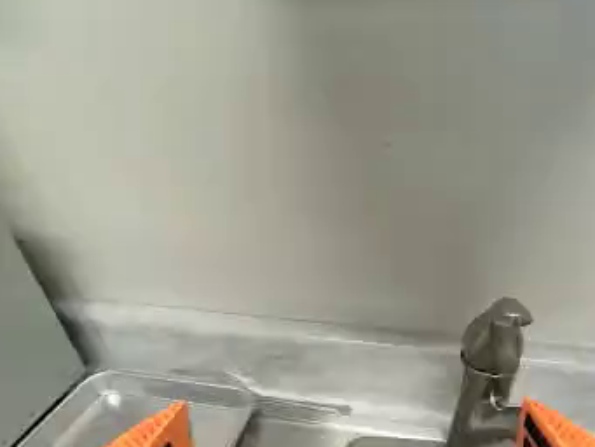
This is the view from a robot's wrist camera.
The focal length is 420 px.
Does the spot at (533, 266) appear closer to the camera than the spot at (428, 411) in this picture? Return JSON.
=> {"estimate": true}
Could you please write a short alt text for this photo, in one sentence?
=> A robot gripper's orange fingertips reach toward a metal sink area with a faucet in front of a plain pale wall.
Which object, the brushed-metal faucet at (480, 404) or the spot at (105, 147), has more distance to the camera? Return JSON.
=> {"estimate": "spot at (105, 147)"}
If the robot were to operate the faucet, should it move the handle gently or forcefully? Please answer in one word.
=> Gently
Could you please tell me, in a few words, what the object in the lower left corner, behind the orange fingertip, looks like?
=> A shallow metal tray or basin
